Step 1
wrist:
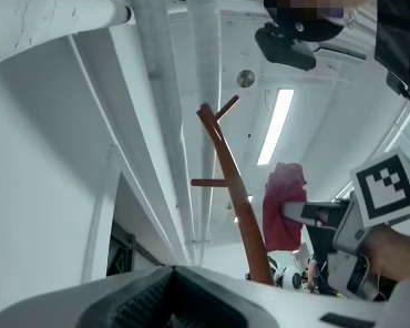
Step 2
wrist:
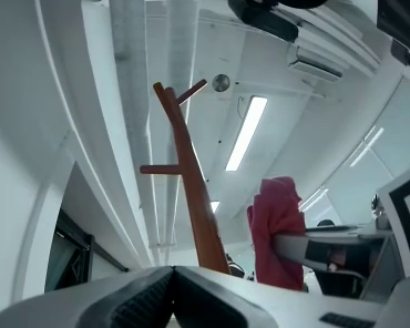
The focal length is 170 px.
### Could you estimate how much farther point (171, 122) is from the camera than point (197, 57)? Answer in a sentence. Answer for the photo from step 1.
The difference in camera distance, point (171, 122) minus point (197, 57), is 154 mm.

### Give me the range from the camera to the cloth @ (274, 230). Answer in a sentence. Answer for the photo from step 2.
From the look of it, the cloth @ (274, 230) is 176 mm from the camera.

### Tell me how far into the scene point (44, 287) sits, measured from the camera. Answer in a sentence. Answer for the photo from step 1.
Seen from the camera, point (44, 287) lies at a depth of 201 mm.

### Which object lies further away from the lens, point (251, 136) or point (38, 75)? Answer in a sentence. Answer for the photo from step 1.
Checking point (251, 136) against point (38, 75), the farther from the camera turns out to be point (251, 136).

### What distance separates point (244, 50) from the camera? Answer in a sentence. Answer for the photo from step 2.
Seen from the camera, point (244, 50) lies at a depth of 1784 mm.

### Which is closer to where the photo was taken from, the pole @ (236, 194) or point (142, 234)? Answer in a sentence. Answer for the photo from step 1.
Of the pole @ (236, 194) and point (142, 234), the lower depth value goes to the pole @ (236, 194).

